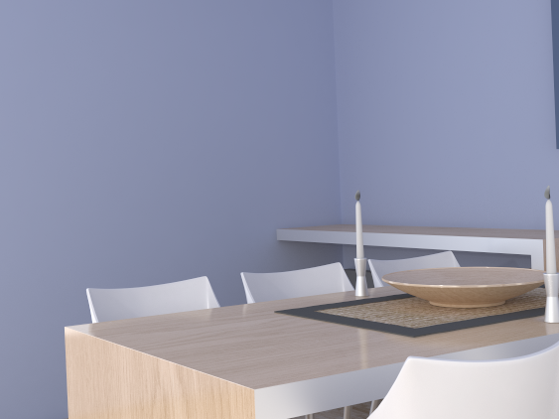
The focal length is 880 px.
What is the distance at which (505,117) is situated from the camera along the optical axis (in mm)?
4133

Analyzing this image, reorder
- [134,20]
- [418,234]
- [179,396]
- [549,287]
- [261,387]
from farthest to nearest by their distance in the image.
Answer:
[134,20]
[418,234]
[549,287]
[179,396]
[261,387]

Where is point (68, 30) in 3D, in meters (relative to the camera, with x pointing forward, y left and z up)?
(4.24, 1.03, 0.88)

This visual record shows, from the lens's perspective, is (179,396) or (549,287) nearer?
(179,396)

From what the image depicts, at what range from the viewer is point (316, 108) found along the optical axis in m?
5.09

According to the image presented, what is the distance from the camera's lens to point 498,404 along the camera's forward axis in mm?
1593

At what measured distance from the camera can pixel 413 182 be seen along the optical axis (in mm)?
4672

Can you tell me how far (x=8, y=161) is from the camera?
408cm

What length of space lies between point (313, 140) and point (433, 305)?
101 inches

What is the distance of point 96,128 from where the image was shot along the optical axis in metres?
4.33

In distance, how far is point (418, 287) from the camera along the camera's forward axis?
247cm

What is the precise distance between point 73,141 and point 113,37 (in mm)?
573

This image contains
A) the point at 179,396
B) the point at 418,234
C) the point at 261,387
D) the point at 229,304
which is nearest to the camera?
the point at 261,387

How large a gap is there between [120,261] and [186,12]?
4.44 feet

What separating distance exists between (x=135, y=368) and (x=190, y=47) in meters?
2.83

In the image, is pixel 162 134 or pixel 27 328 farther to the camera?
pixel 162 134

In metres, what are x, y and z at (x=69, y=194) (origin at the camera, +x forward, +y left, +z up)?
(4.25, 1.03, 0.07)

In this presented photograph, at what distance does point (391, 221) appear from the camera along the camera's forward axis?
483cm

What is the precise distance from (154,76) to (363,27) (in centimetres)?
124

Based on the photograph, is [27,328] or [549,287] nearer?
[549,287]

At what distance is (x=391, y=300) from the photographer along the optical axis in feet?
9.08

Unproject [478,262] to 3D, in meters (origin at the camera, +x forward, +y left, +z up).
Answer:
(4.33, -0.96, -0.26)

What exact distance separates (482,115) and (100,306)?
7.40ft
